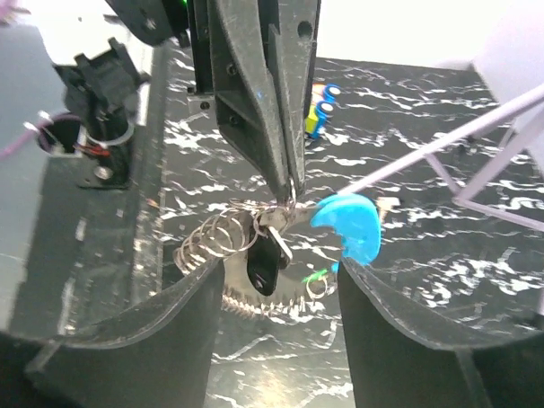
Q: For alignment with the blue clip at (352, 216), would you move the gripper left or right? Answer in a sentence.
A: From the hand's current position, the blue clip at (352, 216) is to the right.
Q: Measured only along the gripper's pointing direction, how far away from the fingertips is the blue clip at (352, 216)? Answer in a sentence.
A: Measured along the approach axis, the fingertips are short of the blue clip at (352, 216) by 29 millimeters.
